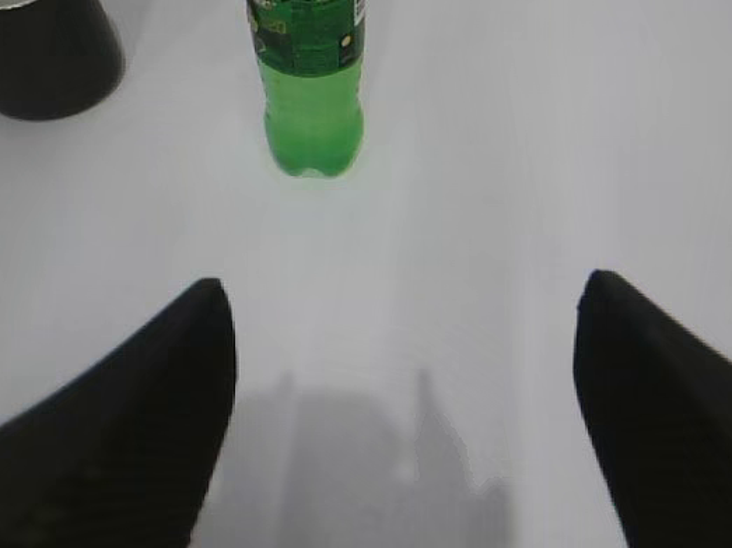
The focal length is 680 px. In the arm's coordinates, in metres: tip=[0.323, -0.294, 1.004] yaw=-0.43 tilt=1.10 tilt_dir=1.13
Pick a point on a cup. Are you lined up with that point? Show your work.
Cup: at (45, 59)
Where the gripper would land if it went straight down: below the image
Gap right in the image ≈ -0.198 m
Gap up in the image ≈ 0.249 m
Image right, in the arm's axes = (cos(yaw), sin(yaw)) = (cos(-0.43), sin(-0.43)) = (0.909, -0.417)
Image up, in the arm's axes = (-sin(yaw), cos(yaw)) = (0.417, 0.909)
Move = gap right · image right + gap up · image up = -0.198 · (0.909, -0.417) + 0.249 · (0.417, 0.909) = (-0.076, 0.309) m
Goal = tip + move = (0.323, -0.294) + (-0.076, 0.309) = (0.247, 0.015) m
Length of the move = √((-0.076)² + 0.309²) = 0.318 m
Lined up (within 0.02 m)? 0.318 ≥ 0.02, so no
